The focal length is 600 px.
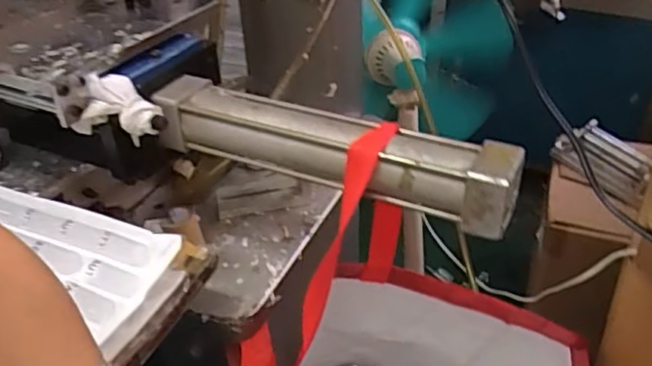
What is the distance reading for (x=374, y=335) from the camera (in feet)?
2.098

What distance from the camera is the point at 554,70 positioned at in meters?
1.375

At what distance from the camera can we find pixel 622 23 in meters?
1.303

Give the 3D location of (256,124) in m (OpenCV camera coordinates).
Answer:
(-0.054, -0.045, 0.465)

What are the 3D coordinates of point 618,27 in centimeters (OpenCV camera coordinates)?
(63.2, -33.6, 130.4)

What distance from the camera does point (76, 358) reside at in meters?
0.298

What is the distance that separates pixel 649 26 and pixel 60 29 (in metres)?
1.215

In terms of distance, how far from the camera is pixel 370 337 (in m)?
0.645

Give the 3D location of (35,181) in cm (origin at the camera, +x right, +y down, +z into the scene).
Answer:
(-25.0, -0.1, 51.7)

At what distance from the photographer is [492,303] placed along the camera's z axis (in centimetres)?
58.3

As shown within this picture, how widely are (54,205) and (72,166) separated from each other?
0.061m

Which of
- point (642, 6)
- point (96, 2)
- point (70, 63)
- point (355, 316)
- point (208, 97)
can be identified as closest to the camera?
point (70, 63)

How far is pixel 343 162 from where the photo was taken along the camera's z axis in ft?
1.444

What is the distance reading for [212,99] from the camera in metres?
0.497

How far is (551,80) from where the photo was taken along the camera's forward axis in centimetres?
138.5

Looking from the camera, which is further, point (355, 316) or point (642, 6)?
point (642, 6)

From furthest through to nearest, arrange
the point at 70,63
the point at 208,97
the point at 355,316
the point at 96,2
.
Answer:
the point at 355,316
the point at 96,2
the point at 208,97
the point at 70,63

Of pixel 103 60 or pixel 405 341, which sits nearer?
pixel 103 60

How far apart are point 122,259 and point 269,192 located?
0.229 meters

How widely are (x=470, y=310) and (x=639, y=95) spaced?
1.012 metres

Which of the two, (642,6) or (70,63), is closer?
(70,63)

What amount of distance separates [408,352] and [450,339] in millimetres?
61
